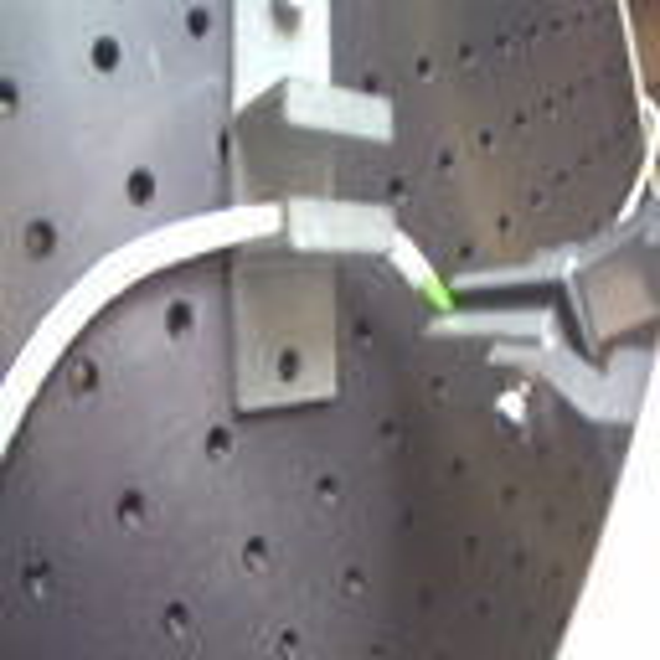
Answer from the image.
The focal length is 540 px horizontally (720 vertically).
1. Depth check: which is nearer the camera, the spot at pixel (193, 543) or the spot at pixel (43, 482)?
The spot at pixel (43, 482) is in front.
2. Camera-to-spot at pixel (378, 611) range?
158 millimetres from the camera.
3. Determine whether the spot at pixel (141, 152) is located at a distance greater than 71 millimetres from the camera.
Yep
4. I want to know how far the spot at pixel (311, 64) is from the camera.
Approximately 135 millimetres.
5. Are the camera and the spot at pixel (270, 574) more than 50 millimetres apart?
Yep
